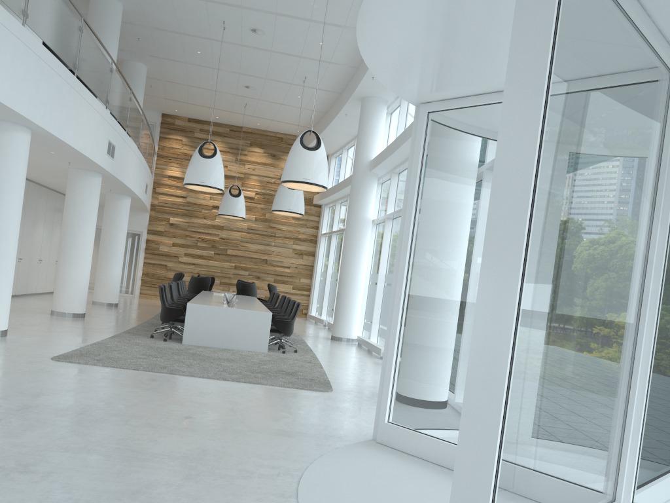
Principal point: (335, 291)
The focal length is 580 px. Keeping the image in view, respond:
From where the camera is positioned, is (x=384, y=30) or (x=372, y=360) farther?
(x=372, y=360)

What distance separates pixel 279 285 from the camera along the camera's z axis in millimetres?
21635

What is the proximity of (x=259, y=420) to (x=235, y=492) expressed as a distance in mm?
1890

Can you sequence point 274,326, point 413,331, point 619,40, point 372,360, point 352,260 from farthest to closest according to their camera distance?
point 352,260 → point 372,360 → point 274,326 → point 413,331 → point 619,40

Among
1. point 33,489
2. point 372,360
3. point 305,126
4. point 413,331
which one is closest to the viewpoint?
point 33,489

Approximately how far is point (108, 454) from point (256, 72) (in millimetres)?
13269

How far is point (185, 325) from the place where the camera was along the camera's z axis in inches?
401

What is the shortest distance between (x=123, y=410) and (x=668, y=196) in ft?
15.5

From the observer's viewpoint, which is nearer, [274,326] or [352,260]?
[274,326]

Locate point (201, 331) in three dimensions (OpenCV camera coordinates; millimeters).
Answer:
(-2358, 704, 10224)

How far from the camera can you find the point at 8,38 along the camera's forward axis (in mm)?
7182

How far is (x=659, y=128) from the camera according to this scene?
79.7 inches

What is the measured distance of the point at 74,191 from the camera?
1201 centimetres

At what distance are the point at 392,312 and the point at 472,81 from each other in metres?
2.09

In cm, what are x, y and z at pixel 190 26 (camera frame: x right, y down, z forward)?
(-324, -593, 1299)

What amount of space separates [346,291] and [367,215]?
77.6 inches

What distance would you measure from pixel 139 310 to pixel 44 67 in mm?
8745

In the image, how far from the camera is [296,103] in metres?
17.7

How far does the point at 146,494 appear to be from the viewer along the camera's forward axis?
3.48 m

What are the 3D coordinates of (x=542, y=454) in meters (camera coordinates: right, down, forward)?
(0.77, 0.61, 2.17)

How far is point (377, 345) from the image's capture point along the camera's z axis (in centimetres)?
1250

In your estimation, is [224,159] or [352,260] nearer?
[352,260]

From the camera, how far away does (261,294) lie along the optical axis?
2155 centimetres
